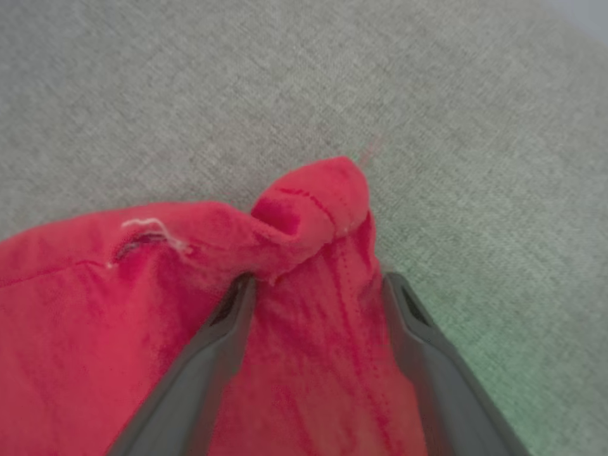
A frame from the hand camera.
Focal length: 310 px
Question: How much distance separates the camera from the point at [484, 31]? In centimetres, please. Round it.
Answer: Around 13 centimetres.

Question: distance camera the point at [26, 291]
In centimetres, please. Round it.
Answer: About 11 centimetres.

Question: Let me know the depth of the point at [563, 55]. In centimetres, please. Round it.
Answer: Maybe 13 centimetres.

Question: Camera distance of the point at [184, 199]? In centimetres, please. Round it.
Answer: Approximately 11 centimetres.

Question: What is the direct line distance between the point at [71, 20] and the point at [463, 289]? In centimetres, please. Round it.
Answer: About 19 centimetres apart.

